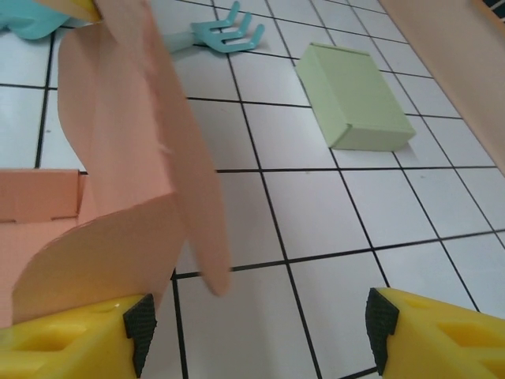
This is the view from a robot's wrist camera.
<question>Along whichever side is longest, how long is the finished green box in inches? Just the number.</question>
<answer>7</answer>
